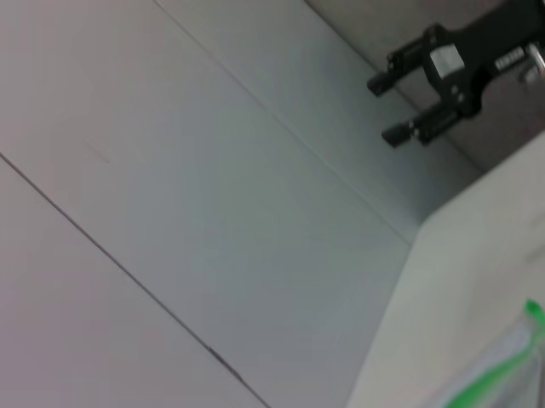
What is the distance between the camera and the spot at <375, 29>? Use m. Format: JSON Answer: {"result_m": 1.071}
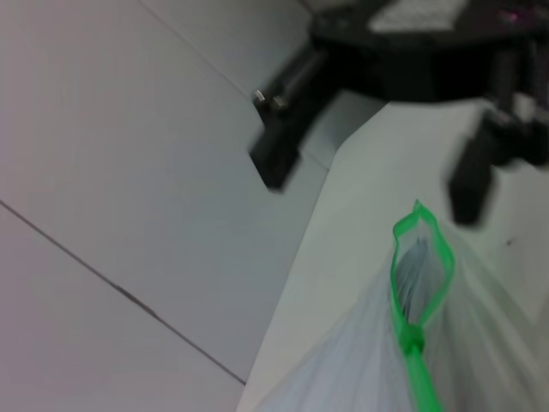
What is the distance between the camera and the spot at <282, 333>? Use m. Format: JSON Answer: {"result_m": 0.535}
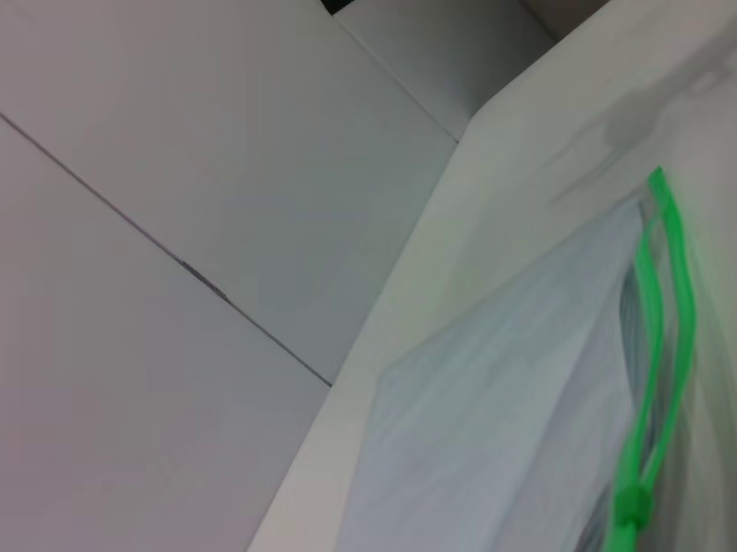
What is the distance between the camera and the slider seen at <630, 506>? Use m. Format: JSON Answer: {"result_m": 0.240}
